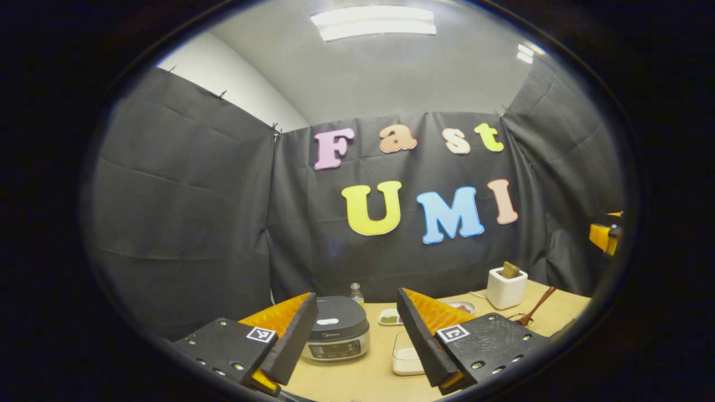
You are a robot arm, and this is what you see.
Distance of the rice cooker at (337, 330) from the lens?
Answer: 0.317 meters.
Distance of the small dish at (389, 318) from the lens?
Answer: 0.590 meters.
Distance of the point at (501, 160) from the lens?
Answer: 0.899 meters.
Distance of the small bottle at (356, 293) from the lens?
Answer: 0.704 meters.
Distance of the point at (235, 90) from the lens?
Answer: 1.220 meters.
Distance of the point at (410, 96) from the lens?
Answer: 2.302 meters.
